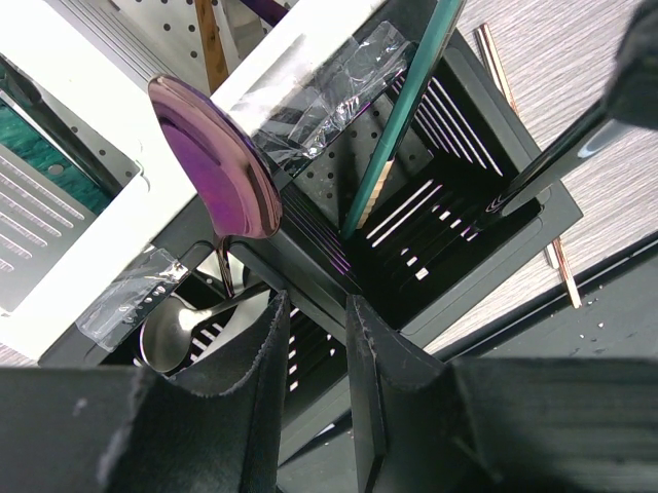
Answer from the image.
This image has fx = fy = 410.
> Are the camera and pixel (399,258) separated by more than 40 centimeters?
No
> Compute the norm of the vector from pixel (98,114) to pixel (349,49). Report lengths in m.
About 0.077 meters
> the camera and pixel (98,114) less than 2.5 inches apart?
No
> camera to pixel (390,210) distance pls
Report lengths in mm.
About 246 millimeters
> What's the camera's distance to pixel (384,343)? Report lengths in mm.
About 95 millimeters
